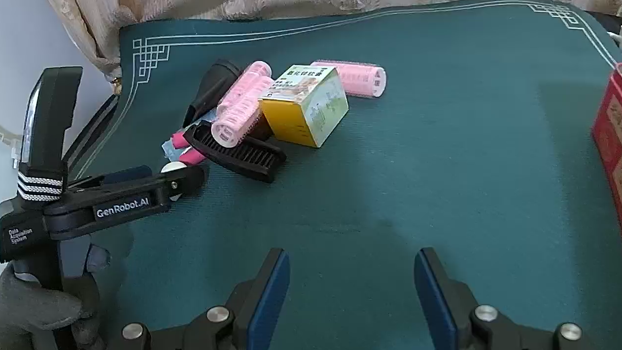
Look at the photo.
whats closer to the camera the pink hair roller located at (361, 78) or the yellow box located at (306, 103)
yellow box
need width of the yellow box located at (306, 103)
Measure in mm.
71
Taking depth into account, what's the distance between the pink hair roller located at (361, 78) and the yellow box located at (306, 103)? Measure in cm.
6.3
